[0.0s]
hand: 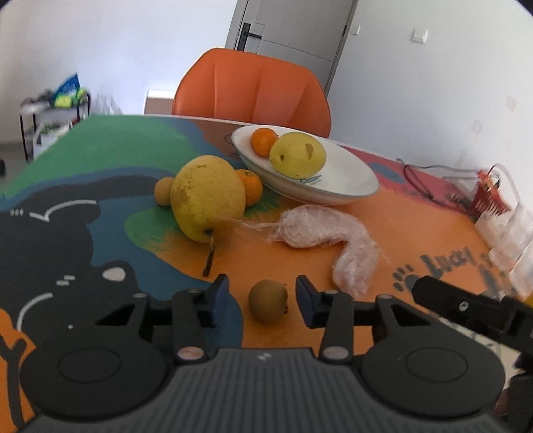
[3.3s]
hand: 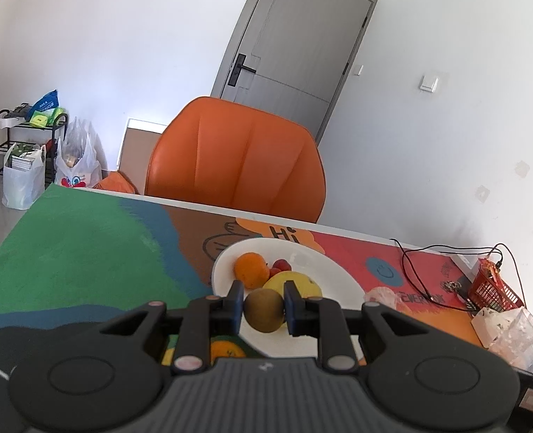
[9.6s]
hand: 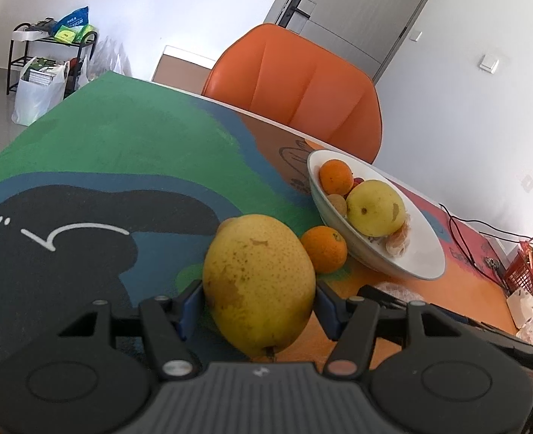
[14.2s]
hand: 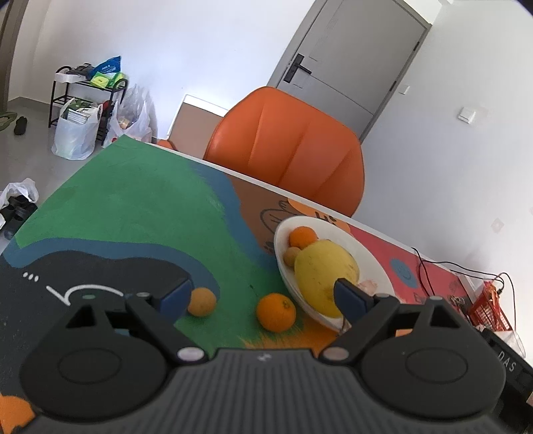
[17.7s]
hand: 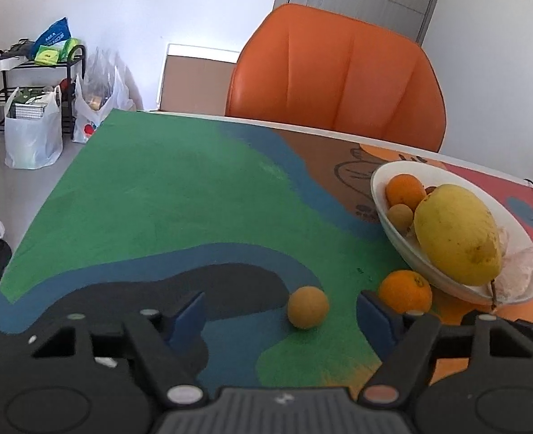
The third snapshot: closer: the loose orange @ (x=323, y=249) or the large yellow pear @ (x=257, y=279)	The large yellow pear
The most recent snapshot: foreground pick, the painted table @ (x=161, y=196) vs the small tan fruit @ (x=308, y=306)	The small tan fruit
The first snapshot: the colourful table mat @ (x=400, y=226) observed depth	31.0 cm
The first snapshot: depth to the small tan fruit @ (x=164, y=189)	21.2 cm
